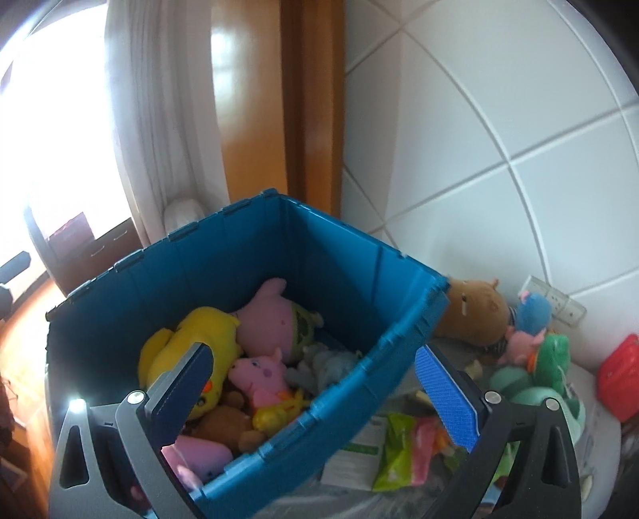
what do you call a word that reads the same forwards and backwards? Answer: It's called a palindrome, like "level".
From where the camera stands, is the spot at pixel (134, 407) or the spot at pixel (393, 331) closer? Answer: The spot at pixel (134, 407).
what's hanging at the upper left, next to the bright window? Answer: A light-colored curtain
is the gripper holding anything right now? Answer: No, its jaws are open and empty
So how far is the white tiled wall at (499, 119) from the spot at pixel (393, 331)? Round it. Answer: approx 53 cm
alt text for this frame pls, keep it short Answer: Robot gripper over a blue bin of plush toys
